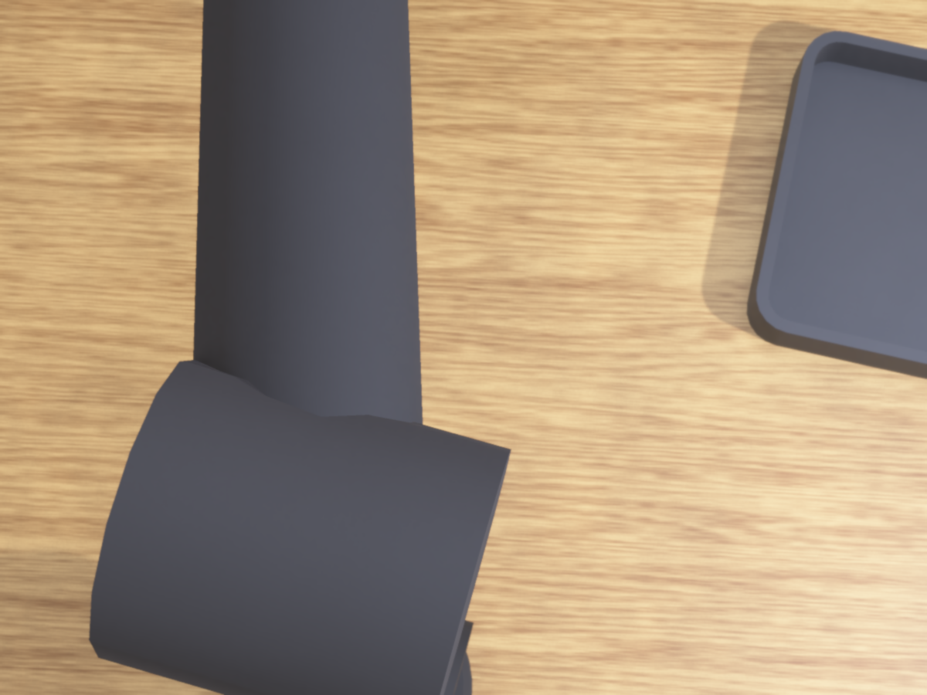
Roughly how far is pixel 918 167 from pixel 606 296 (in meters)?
0.166

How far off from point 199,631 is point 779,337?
0.495 m

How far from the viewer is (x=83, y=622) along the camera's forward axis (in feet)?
2.692

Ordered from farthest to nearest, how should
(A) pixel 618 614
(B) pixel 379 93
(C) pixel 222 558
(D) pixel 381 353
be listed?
1. (A) pixel 618 614
2. (B) pixel 379 93
3. (D) pixel 381 353
4. (C) pixel 222 558

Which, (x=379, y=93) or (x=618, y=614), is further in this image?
(x=618, y=614)

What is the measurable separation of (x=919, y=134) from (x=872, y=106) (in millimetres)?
27

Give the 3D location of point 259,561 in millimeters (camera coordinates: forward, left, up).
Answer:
(383, 44, -46)

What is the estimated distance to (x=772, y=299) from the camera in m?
0.850

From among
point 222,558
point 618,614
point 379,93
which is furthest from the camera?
point 618,614

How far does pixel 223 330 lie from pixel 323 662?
0.085 m

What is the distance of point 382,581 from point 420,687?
0.082 feet

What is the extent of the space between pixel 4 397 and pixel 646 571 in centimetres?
31.6

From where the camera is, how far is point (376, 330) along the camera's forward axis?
0.422 meters

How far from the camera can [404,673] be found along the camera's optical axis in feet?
1.261

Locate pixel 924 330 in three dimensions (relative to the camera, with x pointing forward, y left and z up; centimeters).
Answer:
(84.7, -22.1, 0.8)

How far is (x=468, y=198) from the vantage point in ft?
2.834

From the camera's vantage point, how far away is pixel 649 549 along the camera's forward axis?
0.828 meters

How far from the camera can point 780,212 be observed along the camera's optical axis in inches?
32.77

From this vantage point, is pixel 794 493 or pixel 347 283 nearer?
pixel 347 283

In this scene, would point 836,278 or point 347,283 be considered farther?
point 836,278

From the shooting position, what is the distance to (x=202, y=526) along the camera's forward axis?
0.385 m

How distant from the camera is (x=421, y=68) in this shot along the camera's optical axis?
34.56 inches

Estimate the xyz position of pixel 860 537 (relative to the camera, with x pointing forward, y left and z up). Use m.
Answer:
(0.829, -0.186, -0.089)
